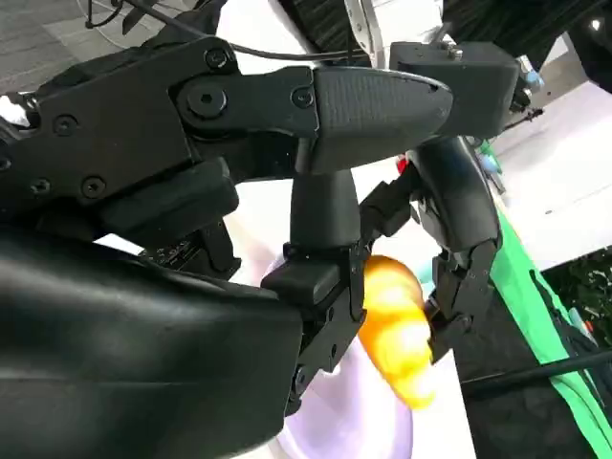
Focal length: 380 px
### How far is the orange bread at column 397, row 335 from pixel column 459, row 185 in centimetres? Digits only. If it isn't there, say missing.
8

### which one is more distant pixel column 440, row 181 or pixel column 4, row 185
pixel column 440, row 181

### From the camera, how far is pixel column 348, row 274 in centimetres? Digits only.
11

